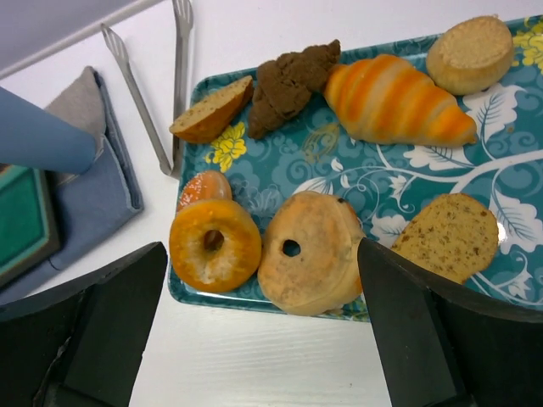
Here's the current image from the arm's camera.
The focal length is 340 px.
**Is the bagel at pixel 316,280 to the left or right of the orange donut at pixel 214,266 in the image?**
Right

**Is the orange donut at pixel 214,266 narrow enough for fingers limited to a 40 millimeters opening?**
No

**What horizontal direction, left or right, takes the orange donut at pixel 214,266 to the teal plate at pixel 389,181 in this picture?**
Right

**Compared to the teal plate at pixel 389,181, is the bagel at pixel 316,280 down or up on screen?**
Down

